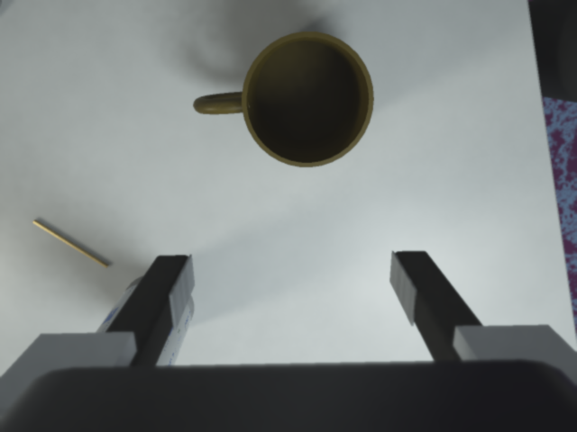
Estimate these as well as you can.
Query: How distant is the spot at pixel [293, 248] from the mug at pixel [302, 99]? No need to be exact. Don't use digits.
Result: One hundred twenty-nine millimetres
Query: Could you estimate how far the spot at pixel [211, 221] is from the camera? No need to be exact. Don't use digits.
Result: Three hundred sixty-one millimetres
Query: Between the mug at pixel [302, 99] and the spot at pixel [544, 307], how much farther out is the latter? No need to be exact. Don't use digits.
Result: Seventy millimetres
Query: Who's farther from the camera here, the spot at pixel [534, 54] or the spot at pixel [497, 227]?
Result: The spot at pixel [497, 227]
